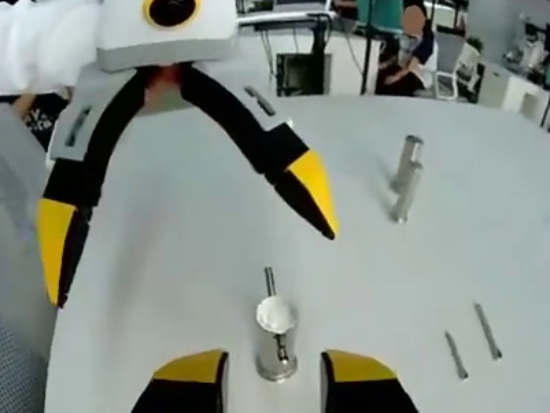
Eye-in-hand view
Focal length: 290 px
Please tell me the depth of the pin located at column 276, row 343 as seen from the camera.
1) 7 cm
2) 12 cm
2)
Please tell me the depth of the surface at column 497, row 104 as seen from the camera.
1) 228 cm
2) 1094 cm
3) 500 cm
1)
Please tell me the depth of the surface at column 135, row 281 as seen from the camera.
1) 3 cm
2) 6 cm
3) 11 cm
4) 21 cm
4)
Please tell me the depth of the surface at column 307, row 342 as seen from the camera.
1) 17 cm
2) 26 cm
1)
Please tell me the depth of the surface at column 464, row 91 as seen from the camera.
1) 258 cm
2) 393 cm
1)
